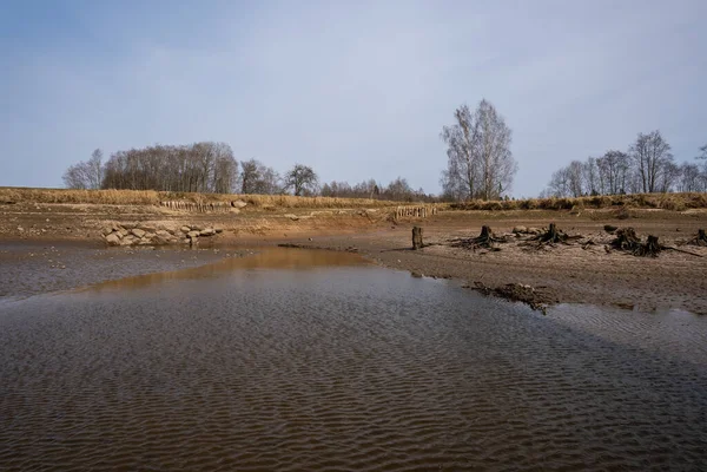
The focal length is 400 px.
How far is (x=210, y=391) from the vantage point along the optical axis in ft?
13.6

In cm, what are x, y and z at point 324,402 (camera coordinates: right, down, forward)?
(-28, 161, 390)

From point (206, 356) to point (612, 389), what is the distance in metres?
4.66

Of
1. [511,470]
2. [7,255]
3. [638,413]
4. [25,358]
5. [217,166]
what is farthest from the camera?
[217,166]

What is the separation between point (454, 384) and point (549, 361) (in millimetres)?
1520

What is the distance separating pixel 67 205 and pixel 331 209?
1937 centimetres

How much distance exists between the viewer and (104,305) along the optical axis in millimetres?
8062

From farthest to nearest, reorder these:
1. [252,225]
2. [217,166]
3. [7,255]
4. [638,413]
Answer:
[217,166] > [252,225] > [7,255] > [638,413]

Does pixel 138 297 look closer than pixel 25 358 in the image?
No

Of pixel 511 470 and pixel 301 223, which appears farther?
pixel 301 223

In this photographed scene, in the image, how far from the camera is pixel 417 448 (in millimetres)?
3105

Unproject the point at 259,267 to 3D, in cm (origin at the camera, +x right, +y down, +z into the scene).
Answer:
(-340, 113, 1471)

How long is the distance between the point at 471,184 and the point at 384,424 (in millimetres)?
36966

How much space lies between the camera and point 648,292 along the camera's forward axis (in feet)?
29.3

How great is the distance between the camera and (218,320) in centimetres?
700

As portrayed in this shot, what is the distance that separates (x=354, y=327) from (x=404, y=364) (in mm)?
1755

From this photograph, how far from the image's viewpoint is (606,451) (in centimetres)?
308

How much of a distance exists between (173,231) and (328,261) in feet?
46.5

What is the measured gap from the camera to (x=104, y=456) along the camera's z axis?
297 centimetres

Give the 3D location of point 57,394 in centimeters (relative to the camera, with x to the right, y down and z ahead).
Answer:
(-297, 159, 405)

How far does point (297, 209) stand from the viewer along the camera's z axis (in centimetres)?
3547

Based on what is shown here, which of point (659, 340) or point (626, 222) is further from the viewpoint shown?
point (626, 222)

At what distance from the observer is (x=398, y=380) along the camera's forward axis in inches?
175
